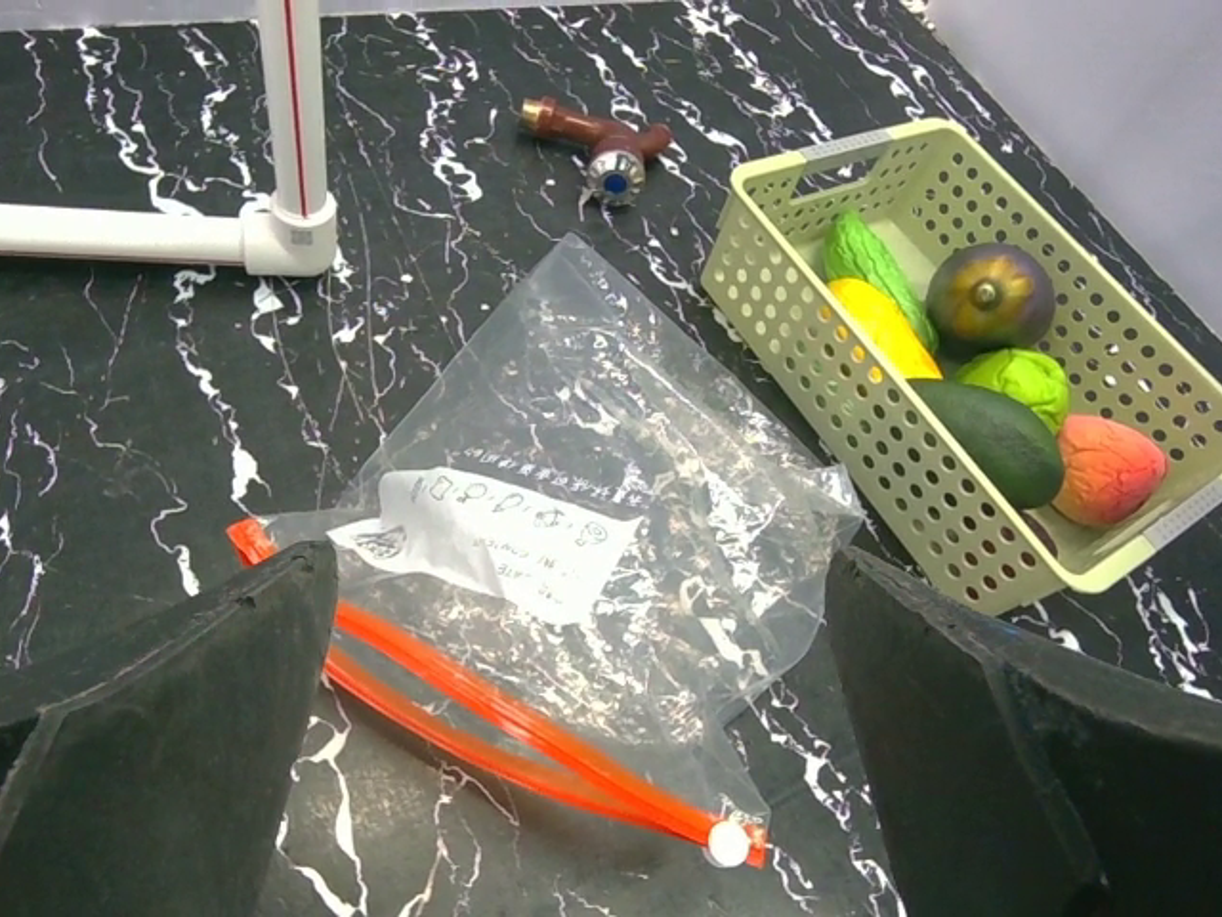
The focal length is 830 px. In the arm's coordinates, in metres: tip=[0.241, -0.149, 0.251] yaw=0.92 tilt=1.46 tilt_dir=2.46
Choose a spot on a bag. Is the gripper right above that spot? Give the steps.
Bag: at (590, 524)
Going straight down, the gripper lands at: (445, 811)
Gap right in the picture ≈ 0.039 m
Gap up in the picture ≈ 0.090 m
Picture right, in the arm's axes = (cos(yaw), sin(yaw)) = (cos(0.92), sin(0.92)) = (0.606, 0.796)
Picture up, in the arm's axes = (-sin(yaw), cos(yaw)) = (-0.796, 0.606)
Move = gap right × picture right + gap up × picture up = 0.039 × (0.606, 0.796) + 0.090 × (-0.796, 0.606) = (-0.048, 0.086) m
New position = tip + move = (0.241, -0.149) + (-0.048, 0.086) = (0.193, -0.063) m
Length of the move = √((-0.048)² + 0.086²) = 0.098 m
Lined up (within 0.02 m)? 0.098 ≥ 0.02, so no
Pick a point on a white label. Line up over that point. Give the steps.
White label: at (466, 530)
Going straight down, the gripper lands at: (445, 811)
Gap right in the picture ≈ -0.008 m (measured in the arm's xy plane; from this camera angle, the point appears right of the landing spot)
Gap up in the picture ≈ 0.088 m
Picture right, in the arm's axes = (cos(yaw), sin(yaw)) = (cos(0.92), sin(0.92)) = (0.606, 0.796)
Picture up, in the arm's axes = (-sin(yaw), cos(yaw)) = (-0.796, 0.606)
Move = gap right × picture right + gap up × picture up = -0.008 × (0.606, 0.796) + 0.088 × (-0.796, 0.606) = (-0.075, 0.047) m
New position = tip + move = (0.241, -0.149) + (-0.075, 0.047) = (0.166, -0.102) m
Length of the move = √((-0.075)² + 0.047²) = 0.089 m
Already lined up (within 0.02 m)? 0.089 ≥ 0.02, so no
